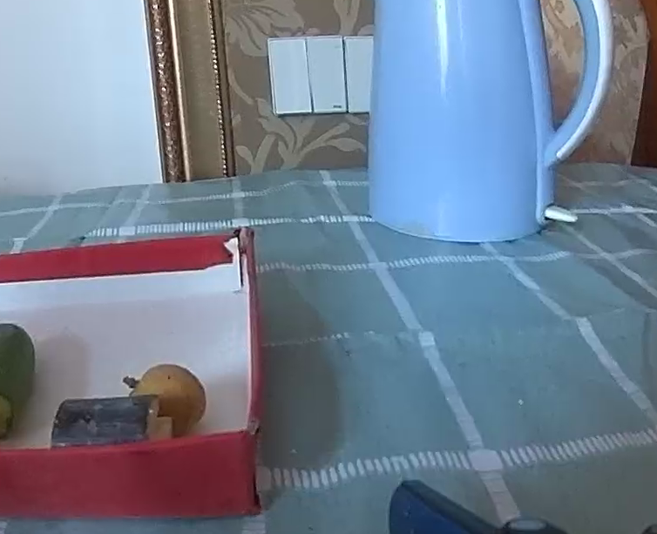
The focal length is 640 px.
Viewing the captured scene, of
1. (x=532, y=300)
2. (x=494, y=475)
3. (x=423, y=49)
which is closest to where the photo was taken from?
(x=494, y=475)

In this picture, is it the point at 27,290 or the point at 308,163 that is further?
the point at 308,163

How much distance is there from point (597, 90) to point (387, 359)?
0.27 metres

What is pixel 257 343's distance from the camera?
0.828ft

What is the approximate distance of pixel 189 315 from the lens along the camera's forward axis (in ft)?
1.11

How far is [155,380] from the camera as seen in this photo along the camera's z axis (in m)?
0.23

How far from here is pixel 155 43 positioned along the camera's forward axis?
67.9 centimetres

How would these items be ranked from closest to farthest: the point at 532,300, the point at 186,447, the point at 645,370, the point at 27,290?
the point at 186,447
the point at 645,370
the point at 27,290
the point at 532,300

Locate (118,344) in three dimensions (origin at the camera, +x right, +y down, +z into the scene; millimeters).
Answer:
(-105, 38, 311)

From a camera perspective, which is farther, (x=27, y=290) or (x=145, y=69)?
(x=145, y=69)

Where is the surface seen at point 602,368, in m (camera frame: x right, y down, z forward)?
(0.137, 0.046, 0.298)

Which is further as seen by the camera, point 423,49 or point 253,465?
point 423,49

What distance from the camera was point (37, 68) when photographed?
2.461 ft

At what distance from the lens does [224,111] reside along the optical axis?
722mm

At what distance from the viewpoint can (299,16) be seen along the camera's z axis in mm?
709

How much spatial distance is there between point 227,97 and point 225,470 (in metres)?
0.59

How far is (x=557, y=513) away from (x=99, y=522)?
15.9 cm

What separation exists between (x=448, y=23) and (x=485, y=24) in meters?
0.03

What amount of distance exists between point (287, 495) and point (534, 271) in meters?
0.27

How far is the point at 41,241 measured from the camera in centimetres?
48.1

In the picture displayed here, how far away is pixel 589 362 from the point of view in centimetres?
30.4

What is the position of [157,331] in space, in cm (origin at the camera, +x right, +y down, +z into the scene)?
(-8.7, 3.3, 32.2)

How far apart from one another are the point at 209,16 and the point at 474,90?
0.36m
